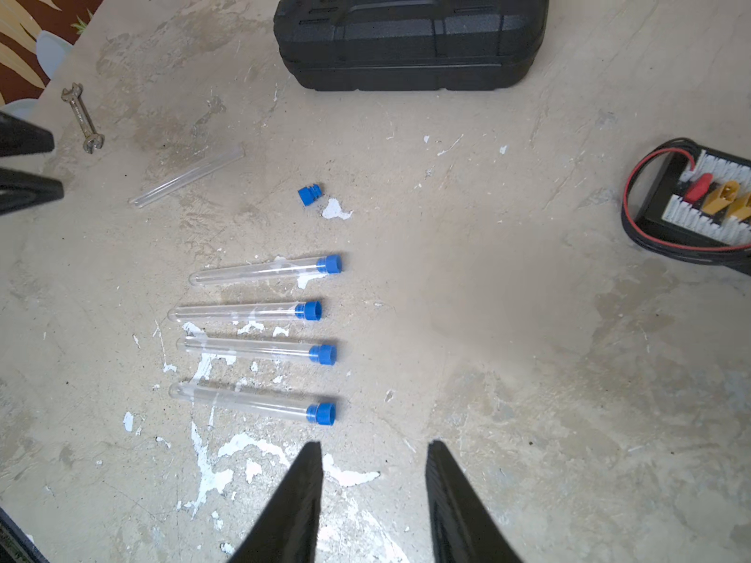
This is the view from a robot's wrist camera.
Compared with the jaws, the connector board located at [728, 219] is off to the right.
Right now, the tube located at [268, 405] is 0.207 metres from the gripper tips.
The distance from the fingertips to the blue stopper located at [321, 353] is 0.170 metres.
Along the gripper's pointing direction, the connector board lies ahead of the fingertips by 0.149 metres.
